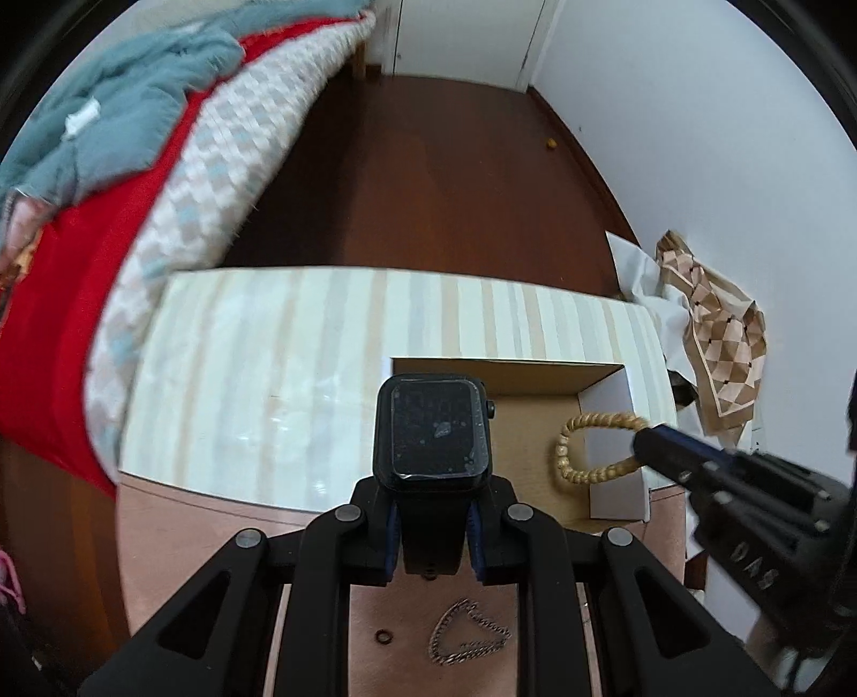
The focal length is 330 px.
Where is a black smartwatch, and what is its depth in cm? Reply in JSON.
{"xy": [433, 444], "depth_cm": 8.5}
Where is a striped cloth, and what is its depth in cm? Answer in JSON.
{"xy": [263, 371], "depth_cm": 24.9}
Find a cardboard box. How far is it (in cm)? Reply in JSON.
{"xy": [536, 395], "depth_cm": 27.3}
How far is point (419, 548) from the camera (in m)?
0.10
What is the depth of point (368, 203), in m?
0.93
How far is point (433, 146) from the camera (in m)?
1.10
